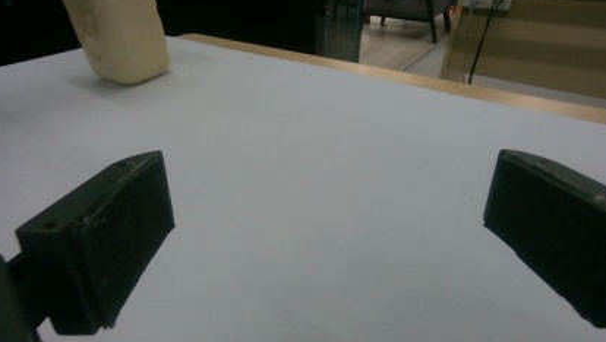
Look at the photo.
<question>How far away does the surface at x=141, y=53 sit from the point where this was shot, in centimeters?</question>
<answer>About 40.6 cm from the camera.</answer>
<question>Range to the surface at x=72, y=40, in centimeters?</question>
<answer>Roughly 75.7 cm.</answer>
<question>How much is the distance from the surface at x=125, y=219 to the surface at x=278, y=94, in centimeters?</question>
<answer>About 34.1 cm, straight-line.</answer>
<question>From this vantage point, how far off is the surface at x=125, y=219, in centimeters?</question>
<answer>Its depth is about 6.9 cm.</answer>
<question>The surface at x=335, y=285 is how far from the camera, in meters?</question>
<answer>Around 0.179 m.</answer>
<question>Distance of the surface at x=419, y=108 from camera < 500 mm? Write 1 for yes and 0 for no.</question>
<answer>1</answer>
